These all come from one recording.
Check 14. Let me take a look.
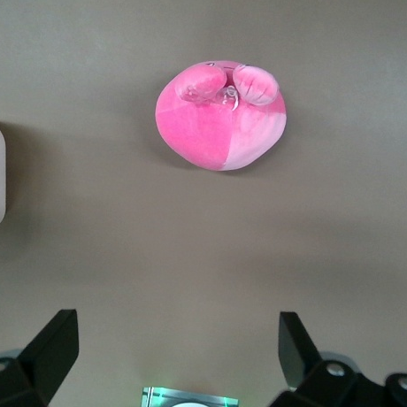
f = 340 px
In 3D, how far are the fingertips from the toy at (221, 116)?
0.301 m

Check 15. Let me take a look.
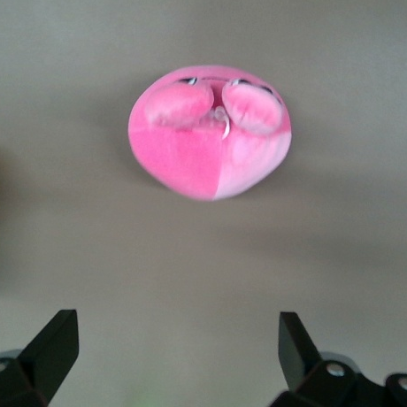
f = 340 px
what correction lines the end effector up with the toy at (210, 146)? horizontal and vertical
right 0.018 m, up 0.087 m

